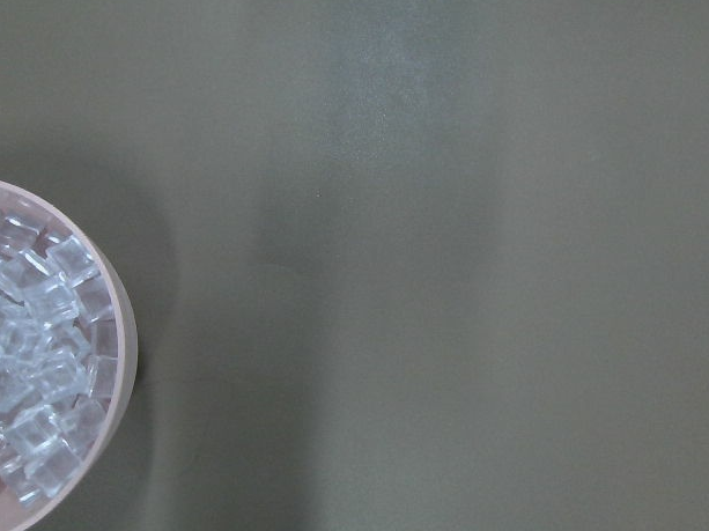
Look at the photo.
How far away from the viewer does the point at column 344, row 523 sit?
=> 36.4 cm
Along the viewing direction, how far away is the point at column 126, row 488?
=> 36.4 cm
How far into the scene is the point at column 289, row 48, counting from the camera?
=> 40.3 cm
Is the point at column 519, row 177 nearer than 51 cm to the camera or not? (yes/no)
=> yes
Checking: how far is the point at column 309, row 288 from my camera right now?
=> 38.2 cm
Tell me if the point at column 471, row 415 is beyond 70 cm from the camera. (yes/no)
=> no
